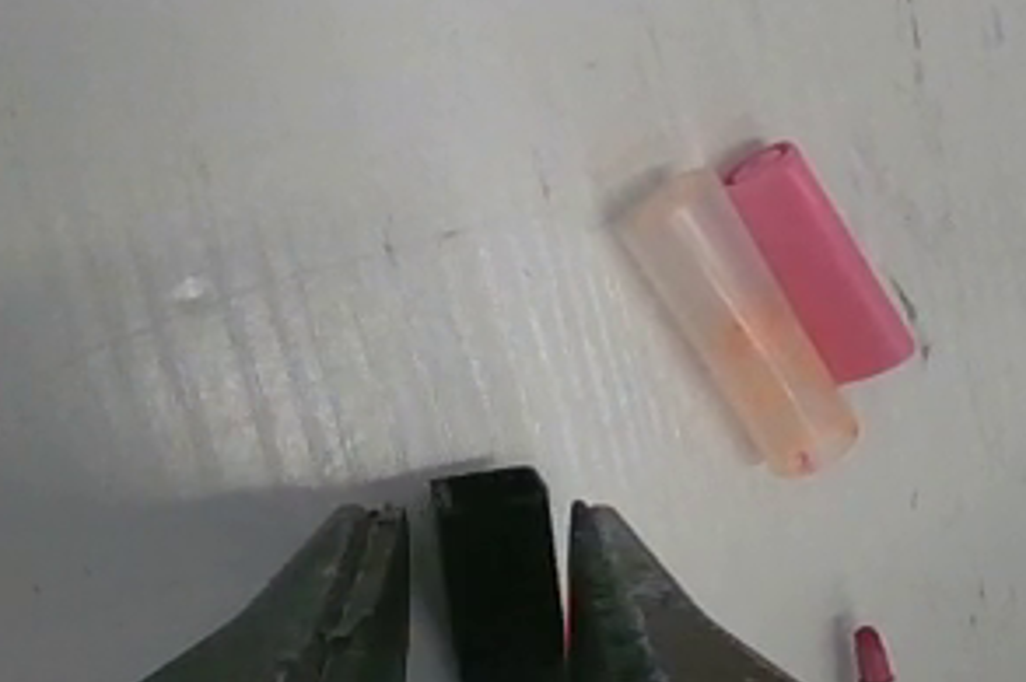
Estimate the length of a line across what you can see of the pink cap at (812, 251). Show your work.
True size ≈ 3.0 cm
Edges: (757, 156), (881, 371)
Size in the image = √((881 − 757)² + (371 − 156)²) = 248 px
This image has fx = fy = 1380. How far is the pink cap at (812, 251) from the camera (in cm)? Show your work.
Distance from the camera = focal length × true size ÷ size in the image = 1380 × 3.0 ÷ 248 = 16.7 cm
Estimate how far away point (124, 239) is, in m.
0.14
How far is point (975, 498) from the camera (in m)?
0.18
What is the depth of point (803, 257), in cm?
16.1
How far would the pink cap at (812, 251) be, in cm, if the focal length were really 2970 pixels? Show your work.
Distance from the camera = focal length × true size ÷ size in the image = 2970 × 3.0 ÷ 248 = 35.9 cm
